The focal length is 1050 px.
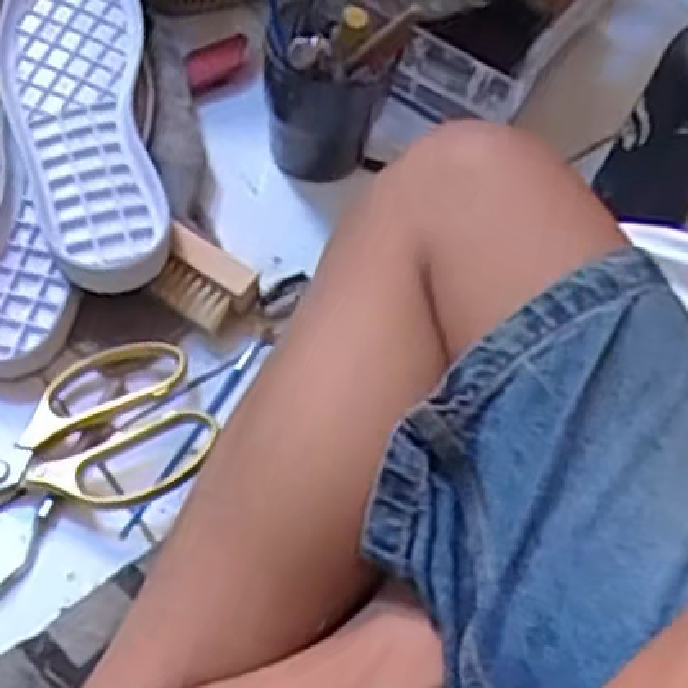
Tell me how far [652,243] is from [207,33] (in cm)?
37.3

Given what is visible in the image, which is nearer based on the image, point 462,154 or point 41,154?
point 462,154

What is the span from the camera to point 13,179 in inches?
26.09

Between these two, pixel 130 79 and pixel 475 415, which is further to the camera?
pixel 130 79

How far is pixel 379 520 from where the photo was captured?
48.4 cm

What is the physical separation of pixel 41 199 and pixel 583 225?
33.4 cm

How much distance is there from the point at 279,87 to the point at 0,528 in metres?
0.317

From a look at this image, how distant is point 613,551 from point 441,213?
6.95 inches

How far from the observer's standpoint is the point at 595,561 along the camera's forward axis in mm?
452

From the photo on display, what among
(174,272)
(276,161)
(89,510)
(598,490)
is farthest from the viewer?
(276,161)

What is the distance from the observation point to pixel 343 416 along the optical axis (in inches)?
20.61

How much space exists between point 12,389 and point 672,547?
387 millimetres

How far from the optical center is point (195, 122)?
724 mm

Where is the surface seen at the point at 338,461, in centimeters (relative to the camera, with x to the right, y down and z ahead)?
(-0.3, 5.6, 51.2)

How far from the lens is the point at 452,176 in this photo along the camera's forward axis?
514 mm

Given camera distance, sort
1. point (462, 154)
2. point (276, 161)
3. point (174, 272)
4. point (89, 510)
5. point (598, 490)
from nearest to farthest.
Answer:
point (598, 490) → point (462, 154) → point (89, 510) → point (174, 272) → point (276, 161)

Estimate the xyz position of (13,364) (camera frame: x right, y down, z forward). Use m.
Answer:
(-0.200, 0.012, 0.623)

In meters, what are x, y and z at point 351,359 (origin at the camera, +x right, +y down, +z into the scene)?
(0.003, 0.008, 0.532)

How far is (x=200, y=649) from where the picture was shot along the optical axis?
47.1 centimetres

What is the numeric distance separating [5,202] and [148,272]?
0.386 feet

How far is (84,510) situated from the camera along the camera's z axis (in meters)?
0.587

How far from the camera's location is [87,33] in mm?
707

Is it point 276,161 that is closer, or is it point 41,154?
point 41,154
